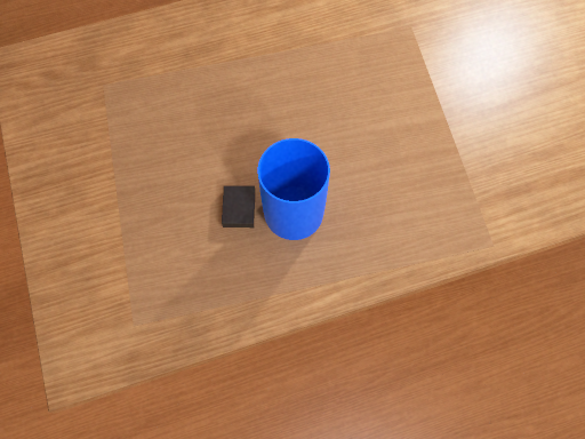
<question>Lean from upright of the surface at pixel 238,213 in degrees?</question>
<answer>90 deg</answer>
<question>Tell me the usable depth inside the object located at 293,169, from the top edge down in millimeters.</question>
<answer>148 mm</answer>
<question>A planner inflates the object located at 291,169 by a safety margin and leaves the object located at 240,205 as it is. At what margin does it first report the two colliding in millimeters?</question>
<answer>15 mm</answer>
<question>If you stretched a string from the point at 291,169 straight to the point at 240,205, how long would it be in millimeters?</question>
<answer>100 mm</answer>
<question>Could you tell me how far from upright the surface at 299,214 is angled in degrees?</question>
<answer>0 deg</answer>
